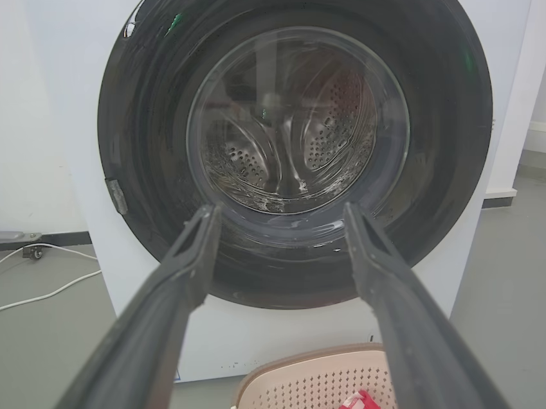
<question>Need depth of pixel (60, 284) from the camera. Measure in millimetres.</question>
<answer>942</answer>
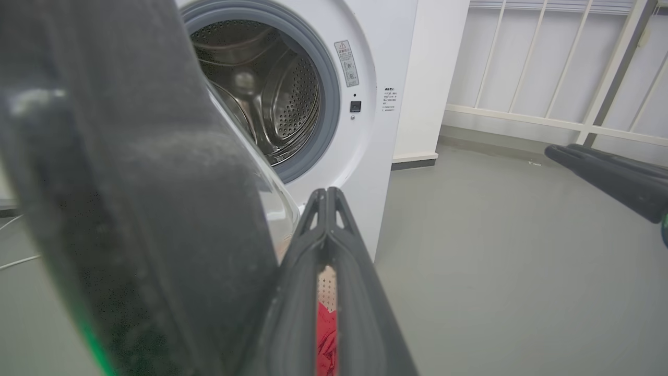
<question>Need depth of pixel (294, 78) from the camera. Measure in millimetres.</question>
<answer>813</answer>
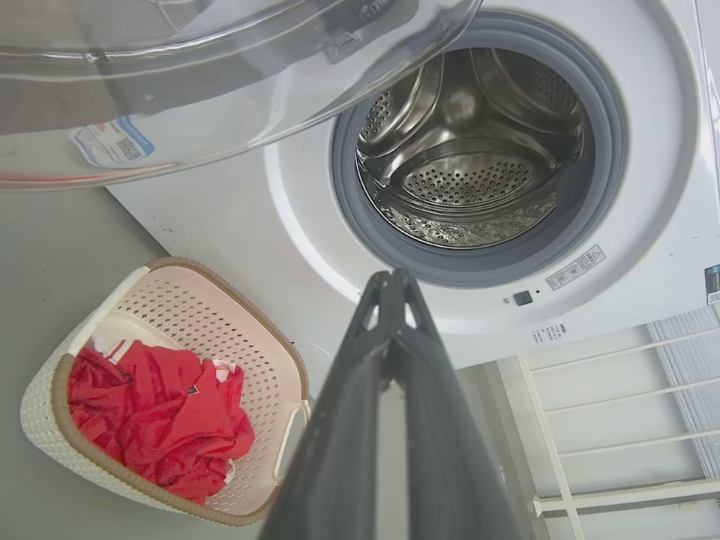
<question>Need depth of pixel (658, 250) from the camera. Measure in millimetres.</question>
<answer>419</answer>
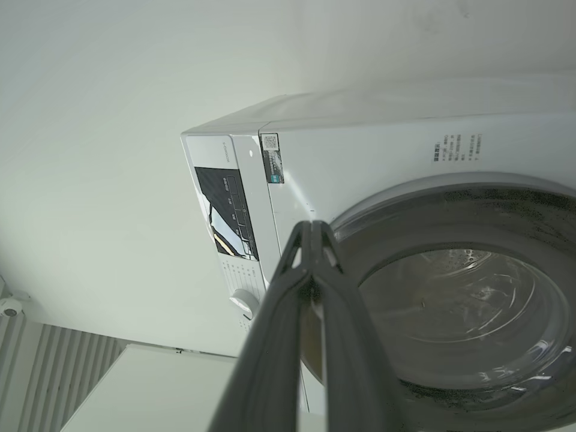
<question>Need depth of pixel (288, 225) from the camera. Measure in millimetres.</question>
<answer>422</answer>
